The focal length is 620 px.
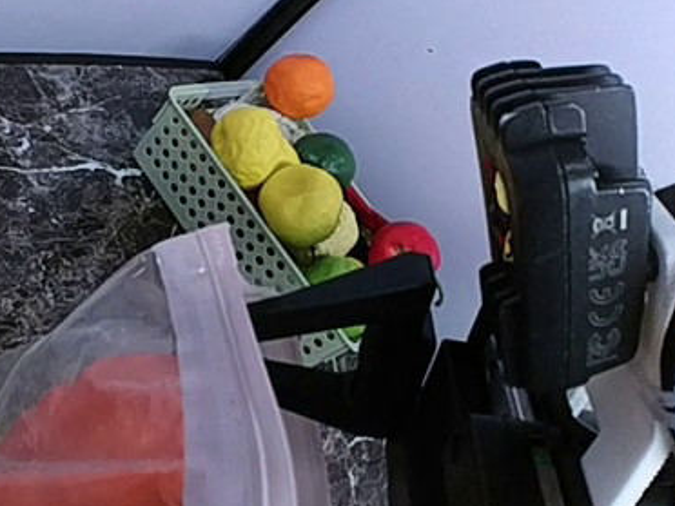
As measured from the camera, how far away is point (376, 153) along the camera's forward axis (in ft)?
2.685

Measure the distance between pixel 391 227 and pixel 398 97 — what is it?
232 mm

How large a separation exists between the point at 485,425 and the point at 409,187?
684 mm

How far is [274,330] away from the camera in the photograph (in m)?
0.177

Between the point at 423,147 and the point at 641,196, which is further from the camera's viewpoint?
the point at 423,147

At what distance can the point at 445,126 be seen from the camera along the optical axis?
77.0 cm

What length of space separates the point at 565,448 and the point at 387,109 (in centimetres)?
70.3

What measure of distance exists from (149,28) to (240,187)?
0.289 meters

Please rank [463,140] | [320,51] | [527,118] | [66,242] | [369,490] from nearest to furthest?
[527,118]
[66,242]
[369,490]
[463,140]
[320,51]

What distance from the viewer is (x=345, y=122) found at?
2.725ft

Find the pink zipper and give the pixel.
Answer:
[240,423]

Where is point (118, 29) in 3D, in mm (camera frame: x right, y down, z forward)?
(-241, -258, 647)

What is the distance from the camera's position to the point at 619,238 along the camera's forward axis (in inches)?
4.77

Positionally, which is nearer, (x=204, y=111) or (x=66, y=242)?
(x=66, y=242)

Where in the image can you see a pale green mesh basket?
(189, 169)

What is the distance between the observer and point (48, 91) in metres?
0.539

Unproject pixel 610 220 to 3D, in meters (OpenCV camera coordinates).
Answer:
(0.056, -0.007, 0.119)

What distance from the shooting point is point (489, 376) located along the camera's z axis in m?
0.171

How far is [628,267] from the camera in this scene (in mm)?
124
